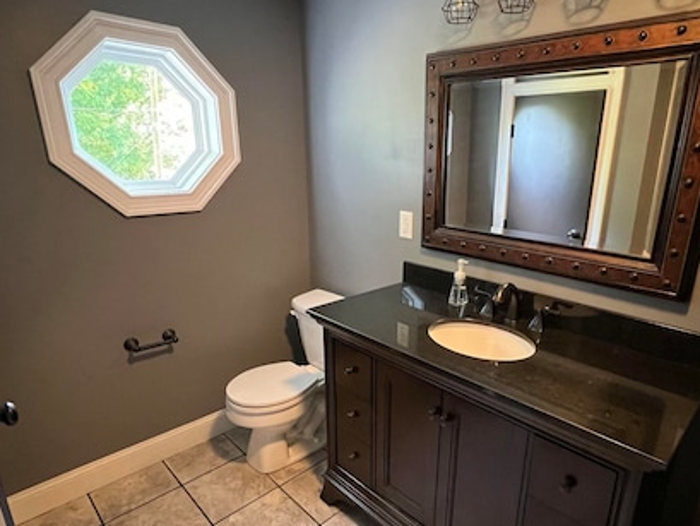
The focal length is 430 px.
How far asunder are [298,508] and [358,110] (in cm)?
179

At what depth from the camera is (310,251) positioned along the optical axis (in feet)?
8.27

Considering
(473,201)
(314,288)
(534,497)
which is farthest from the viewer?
(314,288)

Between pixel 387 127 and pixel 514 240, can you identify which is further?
pixel 387 127

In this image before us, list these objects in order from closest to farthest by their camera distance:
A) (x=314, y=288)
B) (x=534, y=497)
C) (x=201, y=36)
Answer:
1. (x=534, y=497)
2. (x=201, y=36)
3. (x=314, y=288)

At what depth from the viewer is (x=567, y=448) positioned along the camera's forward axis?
986 millimetres

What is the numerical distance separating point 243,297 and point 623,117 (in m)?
1.86

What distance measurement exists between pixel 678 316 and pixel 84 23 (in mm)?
2255

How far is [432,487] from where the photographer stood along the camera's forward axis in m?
1.37

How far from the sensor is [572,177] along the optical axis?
54.6 inches

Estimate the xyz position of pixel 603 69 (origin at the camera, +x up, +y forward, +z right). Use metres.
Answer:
(0.59, 1.27, 0.78)

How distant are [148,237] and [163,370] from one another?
64 cm

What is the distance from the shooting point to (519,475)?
3.62 feet

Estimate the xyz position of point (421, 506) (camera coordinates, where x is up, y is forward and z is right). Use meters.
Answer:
(-0.84, 1.42, 0.26)

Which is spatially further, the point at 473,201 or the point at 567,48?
the point at 473,201

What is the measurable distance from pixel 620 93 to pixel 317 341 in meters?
1.66

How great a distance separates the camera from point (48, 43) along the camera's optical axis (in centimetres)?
171

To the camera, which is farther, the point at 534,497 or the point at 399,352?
the point at 399,352

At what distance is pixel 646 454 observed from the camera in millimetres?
807

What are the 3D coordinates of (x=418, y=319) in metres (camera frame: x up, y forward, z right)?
(-0.21, 1.57, 0.26)

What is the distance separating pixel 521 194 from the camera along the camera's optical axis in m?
1.53

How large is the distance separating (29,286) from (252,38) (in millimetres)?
1411

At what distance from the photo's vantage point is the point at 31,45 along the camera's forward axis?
1.68 m
